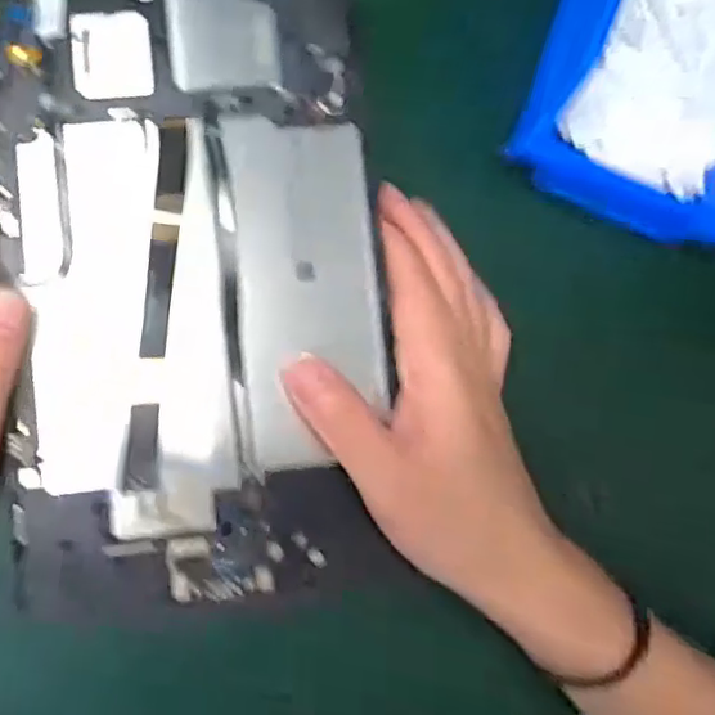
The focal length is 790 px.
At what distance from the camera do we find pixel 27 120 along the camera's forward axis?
277 mm

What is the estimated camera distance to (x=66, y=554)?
0.913ft

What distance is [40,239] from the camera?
0.909ft

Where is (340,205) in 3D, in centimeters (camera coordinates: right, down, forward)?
(-1.0, -5.9, 30.9)

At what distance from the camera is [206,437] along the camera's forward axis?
11.57 inches

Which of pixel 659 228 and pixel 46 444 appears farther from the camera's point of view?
pixel 659 228

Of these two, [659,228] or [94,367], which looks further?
[659,228]

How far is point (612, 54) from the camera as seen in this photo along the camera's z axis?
37.5 centimetres

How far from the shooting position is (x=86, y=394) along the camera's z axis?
28.3cm

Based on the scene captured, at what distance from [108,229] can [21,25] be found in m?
0.086

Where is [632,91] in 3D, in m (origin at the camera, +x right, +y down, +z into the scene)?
(0.115, -0.120, 0.381)

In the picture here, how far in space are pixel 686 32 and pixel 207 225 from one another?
243mm

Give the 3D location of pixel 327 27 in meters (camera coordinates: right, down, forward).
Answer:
(-0.015, -0.131, 0.311)

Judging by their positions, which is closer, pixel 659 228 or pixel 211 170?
pixel 211 170

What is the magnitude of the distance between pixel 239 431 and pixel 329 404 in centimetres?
3.6

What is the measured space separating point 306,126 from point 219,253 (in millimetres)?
60

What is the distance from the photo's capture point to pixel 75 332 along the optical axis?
0.281 m

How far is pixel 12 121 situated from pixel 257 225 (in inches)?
4.02

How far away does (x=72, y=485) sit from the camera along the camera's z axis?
28.0 centimetres

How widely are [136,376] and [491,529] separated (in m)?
0.134

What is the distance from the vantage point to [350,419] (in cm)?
29.0
